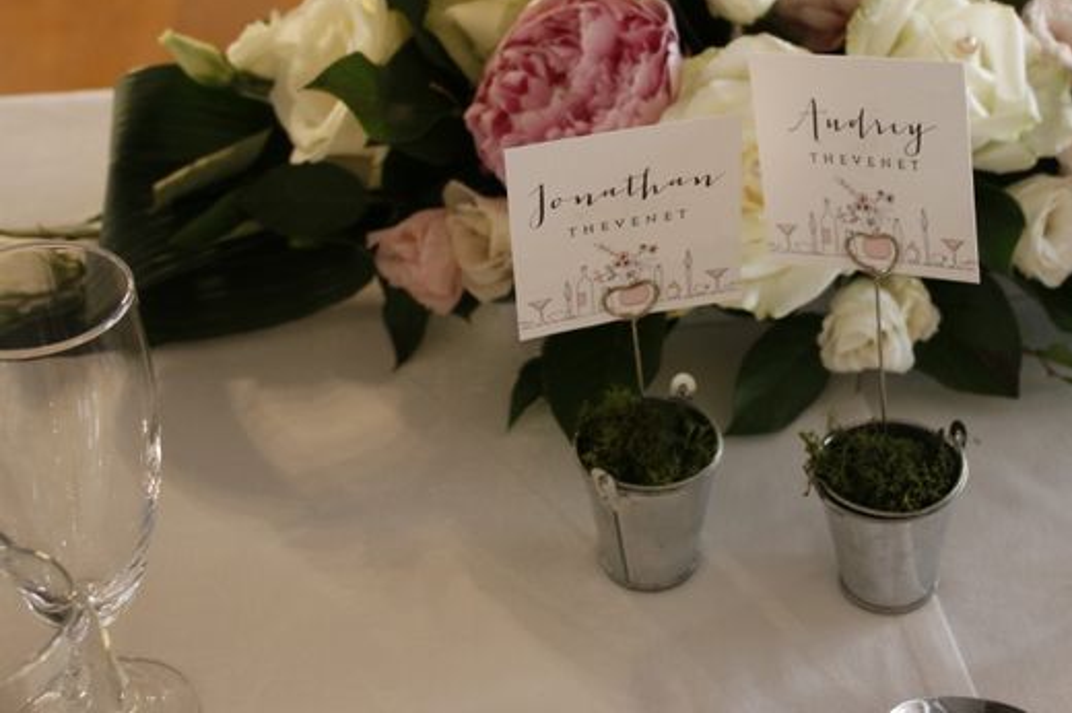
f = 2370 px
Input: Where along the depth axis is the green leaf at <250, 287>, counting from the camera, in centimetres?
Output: about 105.9 centimetres
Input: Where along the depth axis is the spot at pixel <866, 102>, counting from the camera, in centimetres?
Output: about 88.5 centimetres
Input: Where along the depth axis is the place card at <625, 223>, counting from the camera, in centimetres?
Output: about 89.3 centimetres
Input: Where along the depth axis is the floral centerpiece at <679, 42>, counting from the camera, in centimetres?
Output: about 97.4 centimetres
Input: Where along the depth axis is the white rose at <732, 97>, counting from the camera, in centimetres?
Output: about 92.1 centimetres
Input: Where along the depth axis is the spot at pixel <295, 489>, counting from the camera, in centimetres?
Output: about 97.7 centimetres
